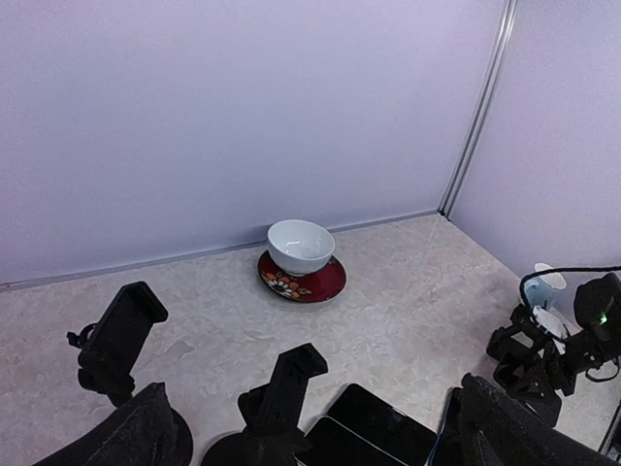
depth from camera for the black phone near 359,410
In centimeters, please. 40.5 cm
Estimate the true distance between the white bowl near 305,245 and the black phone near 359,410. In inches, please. 12.6 in
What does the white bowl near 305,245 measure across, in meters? 0.118 m
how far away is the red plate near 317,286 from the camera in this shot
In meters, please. 0.598 m
